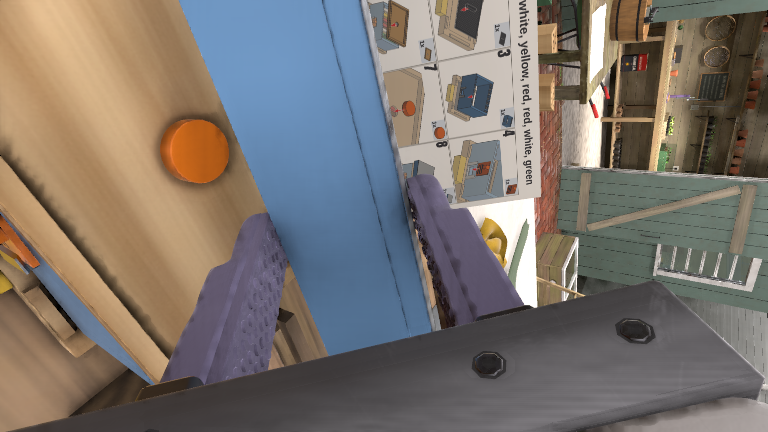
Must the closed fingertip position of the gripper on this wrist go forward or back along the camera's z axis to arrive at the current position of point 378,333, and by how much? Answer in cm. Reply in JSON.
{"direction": "forward", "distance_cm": 2.4}

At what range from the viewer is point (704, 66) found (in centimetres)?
633.7

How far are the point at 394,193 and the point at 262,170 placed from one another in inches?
1.75

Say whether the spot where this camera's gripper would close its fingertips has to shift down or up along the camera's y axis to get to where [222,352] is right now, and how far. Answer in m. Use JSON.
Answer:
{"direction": "down", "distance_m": 0.029}

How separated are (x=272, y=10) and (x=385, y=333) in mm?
127

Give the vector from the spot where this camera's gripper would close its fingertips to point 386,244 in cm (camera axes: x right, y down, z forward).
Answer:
(1.5, 1.0, 0.2)

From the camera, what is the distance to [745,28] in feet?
19.237

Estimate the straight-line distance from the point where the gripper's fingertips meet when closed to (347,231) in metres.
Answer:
0.006

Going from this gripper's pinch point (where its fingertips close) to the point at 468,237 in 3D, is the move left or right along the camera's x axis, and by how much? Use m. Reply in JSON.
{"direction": "right", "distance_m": 0.036}

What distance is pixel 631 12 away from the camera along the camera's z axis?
87.09 inches

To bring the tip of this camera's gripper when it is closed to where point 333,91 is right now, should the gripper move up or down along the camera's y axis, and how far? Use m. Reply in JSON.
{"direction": "up", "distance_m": 0.038}

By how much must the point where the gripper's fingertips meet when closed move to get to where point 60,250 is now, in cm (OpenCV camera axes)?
(-14.8, 1.7, 5.5)

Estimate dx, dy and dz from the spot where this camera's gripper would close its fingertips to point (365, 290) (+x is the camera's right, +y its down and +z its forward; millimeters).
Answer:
(7, 29, 11)

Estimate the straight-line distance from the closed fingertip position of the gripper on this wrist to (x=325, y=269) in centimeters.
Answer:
2.1

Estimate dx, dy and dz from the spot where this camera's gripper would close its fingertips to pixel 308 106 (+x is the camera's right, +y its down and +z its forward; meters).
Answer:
(-0.009, -0.034, -0.027)

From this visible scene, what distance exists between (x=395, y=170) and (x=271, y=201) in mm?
43

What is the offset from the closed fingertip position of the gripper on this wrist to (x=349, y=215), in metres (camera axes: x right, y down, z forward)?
(0.002, -0.001, -0.007)

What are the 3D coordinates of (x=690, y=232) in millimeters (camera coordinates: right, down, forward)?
(3364, 181, 4547)

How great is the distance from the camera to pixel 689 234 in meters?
4.558

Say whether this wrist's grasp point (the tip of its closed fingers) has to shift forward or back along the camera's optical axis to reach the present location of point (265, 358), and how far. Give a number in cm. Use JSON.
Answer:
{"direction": "back", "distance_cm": 4.4}
